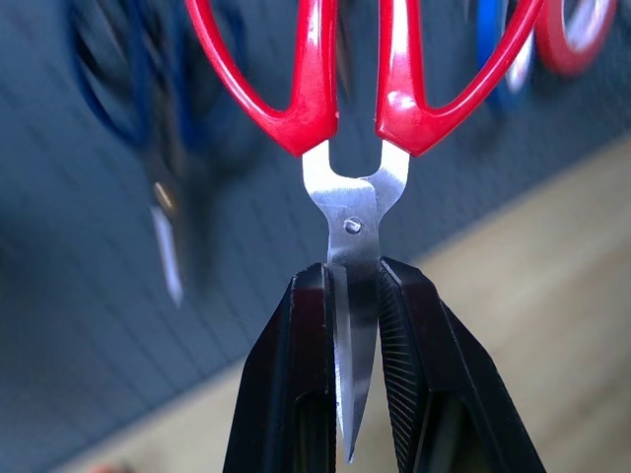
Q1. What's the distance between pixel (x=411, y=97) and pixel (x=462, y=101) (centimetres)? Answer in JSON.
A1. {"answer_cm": 1.4}

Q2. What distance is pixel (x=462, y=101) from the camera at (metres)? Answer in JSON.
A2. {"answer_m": 0.093}

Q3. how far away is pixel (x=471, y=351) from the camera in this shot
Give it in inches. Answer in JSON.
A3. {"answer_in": 2.6}

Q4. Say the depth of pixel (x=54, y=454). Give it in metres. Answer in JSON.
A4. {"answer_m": 0.322}

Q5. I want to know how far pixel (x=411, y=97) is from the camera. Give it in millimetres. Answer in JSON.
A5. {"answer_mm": 90}

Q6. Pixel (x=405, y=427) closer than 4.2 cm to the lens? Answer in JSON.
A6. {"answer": false}

